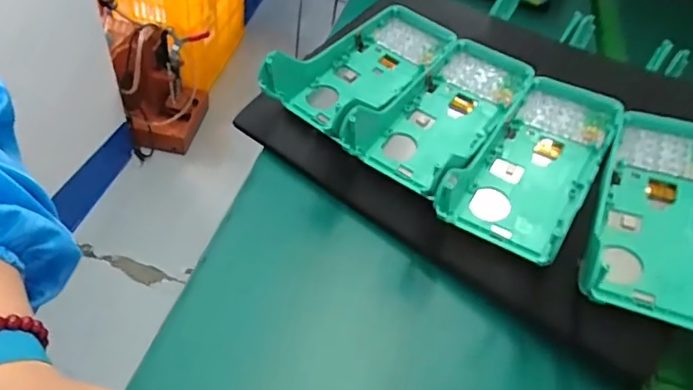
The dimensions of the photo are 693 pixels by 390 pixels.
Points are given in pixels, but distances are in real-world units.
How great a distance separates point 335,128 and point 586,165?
18.0 cm

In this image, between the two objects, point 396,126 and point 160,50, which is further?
point 160,50

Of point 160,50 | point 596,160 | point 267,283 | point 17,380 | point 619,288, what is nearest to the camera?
point 17,380

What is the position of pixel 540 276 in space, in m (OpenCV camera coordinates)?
(0.126, 0.052, 0.331)

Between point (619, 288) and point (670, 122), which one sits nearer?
point (619, 288)

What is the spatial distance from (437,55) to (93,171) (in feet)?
3.85

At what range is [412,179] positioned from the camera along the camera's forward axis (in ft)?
1.23

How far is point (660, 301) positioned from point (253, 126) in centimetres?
31.1

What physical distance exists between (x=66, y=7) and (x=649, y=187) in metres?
1.18

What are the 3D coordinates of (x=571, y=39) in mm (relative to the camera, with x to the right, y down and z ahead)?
(200, -139, 457)

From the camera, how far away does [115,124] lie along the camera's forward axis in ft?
4.18

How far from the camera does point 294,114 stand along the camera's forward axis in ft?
1.35

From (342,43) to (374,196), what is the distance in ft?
0.49

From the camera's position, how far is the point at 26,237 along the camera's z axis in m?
0.31

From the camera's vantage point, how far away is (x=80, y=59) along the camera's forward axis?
3.895 feet

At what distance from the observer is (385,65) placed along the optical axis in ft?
1.46

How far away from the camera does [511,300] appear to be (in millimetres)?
335

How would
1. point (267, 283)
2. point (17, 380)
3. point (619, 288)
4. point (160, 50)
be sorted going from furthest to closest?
point (160, 50), point (267, 283), point (619, 288), point (17, 380)

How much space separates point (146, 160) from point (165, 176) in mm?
63

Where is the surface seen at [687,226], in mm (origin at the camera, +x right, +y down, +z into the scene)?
(222, 20, 333)

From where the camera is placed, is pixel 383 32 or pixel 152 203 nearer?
pixel 383 32

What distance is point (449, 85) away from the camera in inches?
16.91

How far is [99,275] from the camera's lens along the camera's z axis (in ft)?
3.72
